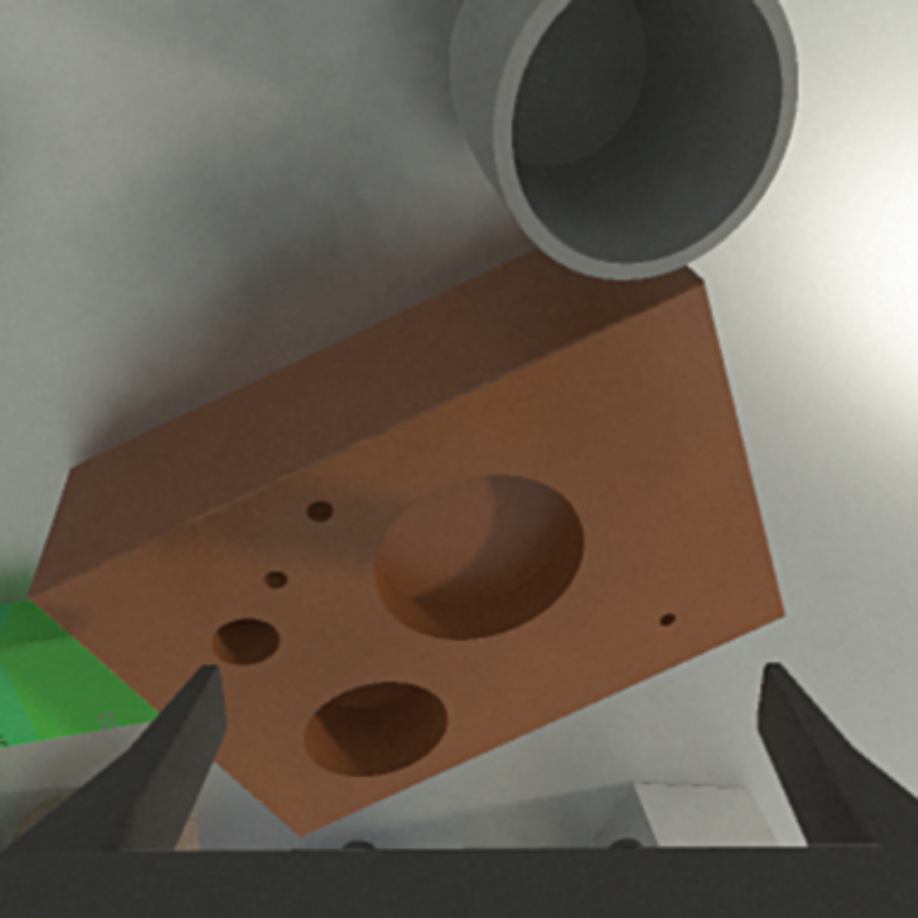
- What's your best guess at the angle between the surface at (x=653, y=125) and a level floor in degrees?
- 84°
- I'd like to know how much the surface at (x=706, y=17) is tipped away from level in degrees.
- 88°
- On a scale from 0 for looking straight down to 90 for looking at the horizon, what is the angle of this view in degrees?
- 36°
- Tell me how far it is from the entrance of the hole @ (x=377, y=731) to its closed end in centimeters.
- 2.3 cm
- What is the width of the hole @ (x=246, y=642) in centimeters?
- 1.4 cm
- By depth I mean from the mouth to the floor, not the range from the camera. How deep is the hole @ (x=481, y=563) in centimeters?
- 1.2 cm
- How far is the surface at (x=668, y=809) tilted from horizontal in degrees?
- 90°
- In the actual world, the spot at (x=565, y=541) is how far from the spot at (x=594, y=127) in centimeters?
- 9.3 cm
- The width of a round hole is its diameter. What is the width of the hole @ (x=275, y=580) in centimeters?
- 0.5 cm
